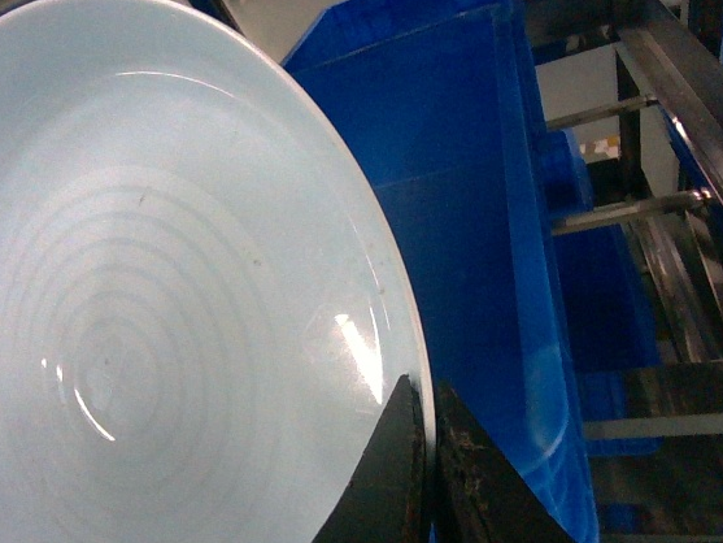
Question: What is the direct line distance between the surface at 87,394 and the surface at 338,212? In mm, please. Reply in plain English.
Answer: Approximately 91 mm.

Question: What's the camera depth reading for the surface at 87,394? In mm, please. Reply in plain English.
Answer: The depth is 141 mm.

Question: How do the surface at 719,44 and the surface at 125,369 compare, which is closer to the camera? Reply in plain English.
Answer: The surface at 125,369.

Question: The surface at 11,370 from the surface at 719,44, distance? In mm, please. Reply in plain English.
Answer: I get 973 mm.

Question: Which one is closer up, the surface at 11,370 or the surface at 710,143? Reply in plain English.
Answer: the surface at 11,370

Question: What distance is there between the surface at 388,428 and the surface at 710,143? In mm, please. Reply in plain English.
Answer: Somewhere around 596 mm.

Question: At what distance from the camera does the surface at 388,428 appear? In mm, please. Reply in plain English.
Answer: The depth is 81 mm.

